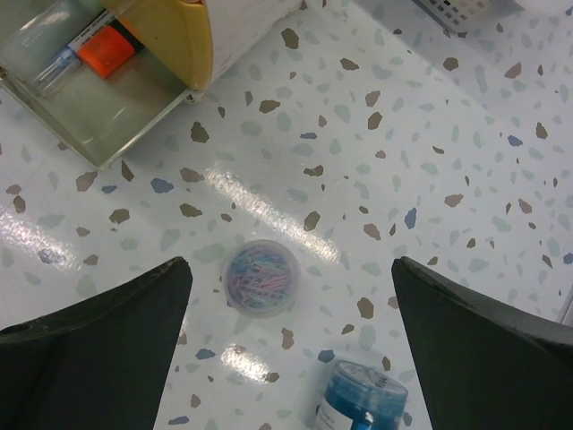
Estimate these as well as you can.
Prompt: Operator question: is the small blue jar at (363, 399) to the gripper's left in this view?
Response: no

